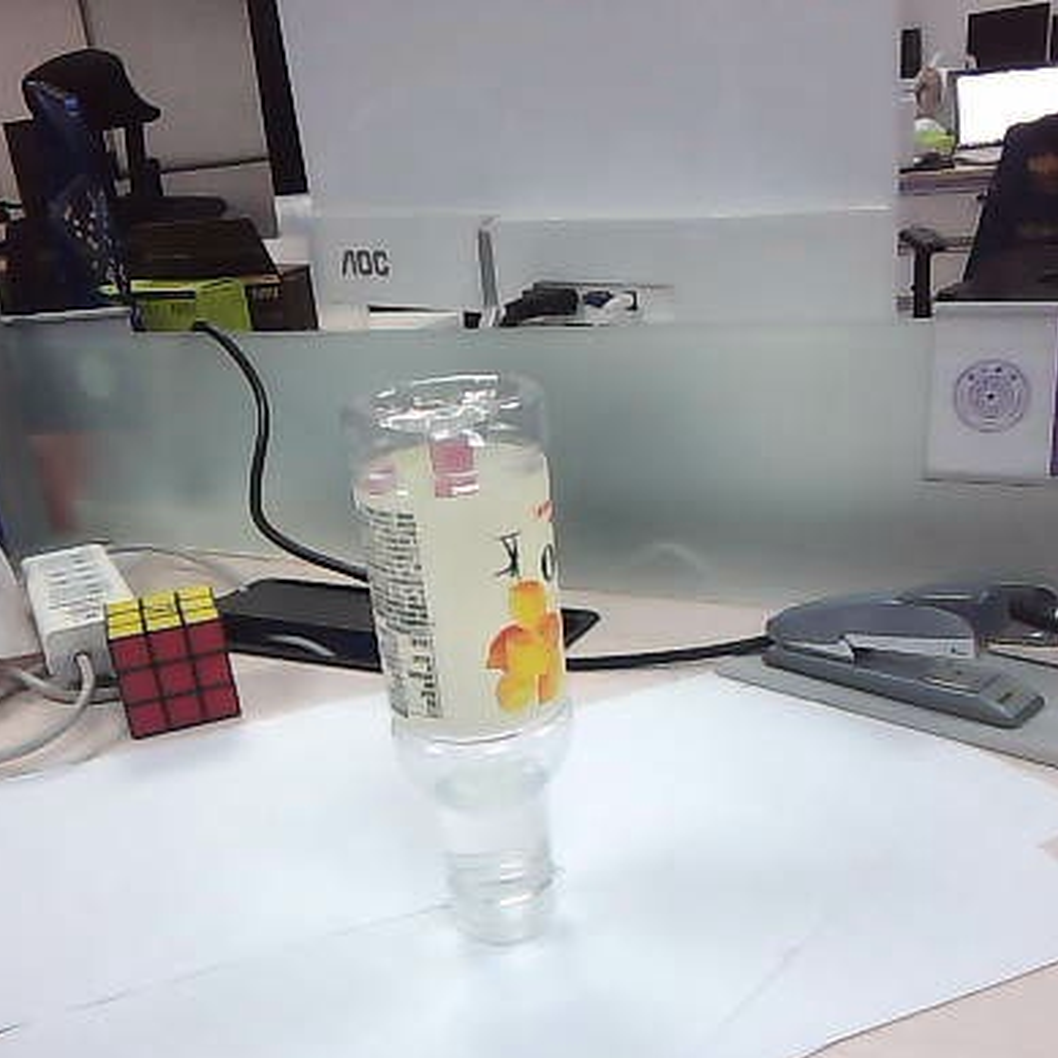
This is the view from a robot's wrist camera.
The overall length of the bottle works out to 20.3 centimeters.
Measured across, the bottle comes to 6.2 centimeters.
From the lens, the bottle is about 39.4 centimeters away.
